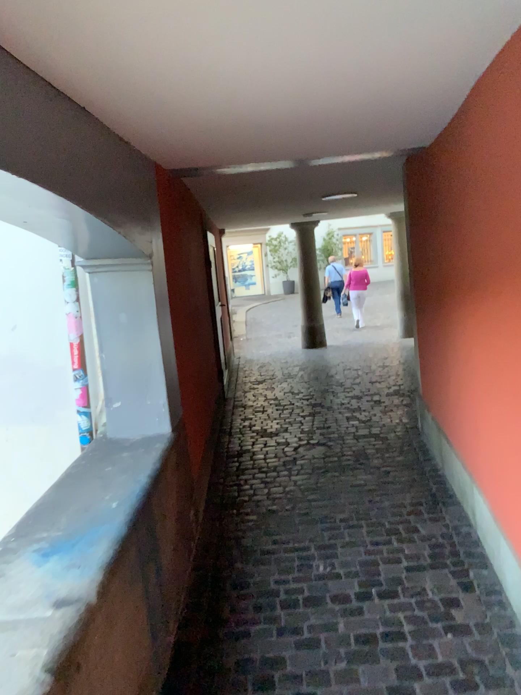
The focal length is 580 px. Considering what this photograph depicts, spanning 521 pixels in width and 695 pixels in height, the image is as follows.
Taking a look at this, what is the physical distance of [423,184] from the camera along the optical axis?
3.38 meters

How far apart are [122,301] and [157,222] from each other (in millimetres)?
431

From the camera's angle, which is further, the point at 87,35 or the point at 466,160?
the point at 466,160

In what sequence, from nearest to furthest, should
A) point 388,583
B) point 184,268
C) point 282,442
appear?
point 388,583 → point 184,268 → point 282,442

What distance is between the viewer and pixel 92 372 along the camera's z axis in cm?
277

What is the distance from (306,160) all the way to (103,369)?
5.21ft

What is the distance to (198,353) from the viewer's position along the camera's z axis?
395 cm

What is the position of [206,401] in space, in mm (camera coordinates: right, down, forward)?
(-375, 438, 4090)

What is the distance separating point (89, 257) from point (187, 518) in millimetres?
1369

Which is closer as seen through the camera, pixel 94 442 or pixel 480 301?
pixel 480 301

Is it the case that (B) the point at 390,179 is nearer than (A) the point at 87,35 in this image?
No

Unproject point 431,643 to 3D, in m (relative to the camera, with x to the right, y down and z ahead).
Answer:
(0.62, 1.09, 2.08)

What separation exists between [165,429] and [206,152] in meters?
1.34

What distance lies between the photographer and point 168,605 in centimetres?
230

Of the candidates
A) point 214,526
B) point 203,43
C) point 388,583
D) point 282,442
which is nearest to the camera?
point 203,43

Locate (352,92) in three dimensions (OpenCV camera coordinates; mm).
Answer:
(318, -841, 1966)

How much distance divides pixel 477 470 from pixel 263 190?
2.62 metres

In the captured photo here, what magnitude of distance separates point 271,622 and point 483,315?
4.90 ft

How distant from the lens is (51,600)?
1.43 m

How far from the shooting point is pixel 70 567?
1.57m

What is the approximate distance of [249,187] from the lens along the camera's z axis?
4305 millimetres

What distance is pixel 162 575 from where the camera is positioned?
2.24m

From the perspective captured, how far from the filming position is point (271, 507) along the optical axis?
11.1 feet
